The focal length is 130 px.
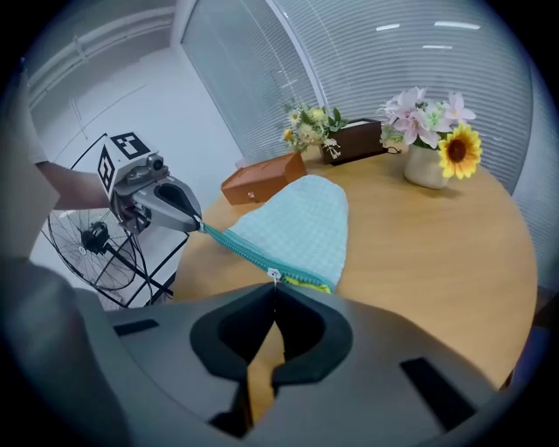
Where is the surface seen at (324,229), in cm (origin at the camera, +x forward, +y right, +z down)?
(18.6, 6.7, 1.3)

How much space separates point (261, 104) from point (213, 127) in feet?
2.408

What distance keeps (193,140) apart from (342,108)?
145.9 cm

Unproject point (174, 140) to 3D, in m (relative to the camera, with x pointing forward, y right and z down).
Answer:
(1.066, -1.116, -0.852)

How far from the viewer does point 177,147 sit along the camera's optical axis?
1114 millimetres

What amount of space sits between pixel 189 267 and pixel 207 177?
142.8 centimetres

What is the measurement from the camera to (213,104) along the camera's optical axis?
1.097 meters

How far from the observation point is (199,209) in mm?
190

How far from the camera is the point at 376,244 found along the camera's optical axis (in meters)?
0.163

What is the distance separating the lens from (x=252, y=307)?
0.252 feet

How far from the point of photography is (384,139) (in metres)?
0.243

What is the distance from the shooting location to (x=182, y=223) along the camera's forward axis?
0.158m

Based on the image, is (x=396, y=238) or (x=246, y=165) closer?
(x=396, y=238)

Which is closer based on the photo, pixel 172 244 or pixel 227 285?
pixel 227 285

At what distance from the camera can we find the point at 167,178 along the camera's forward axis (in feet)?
0.601

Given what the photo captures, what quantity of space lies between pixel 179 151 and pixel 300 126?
1.497 metres

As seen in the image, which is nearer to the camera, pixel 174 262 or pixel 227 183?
pixel 227 183

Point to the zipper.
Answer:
(238,246)
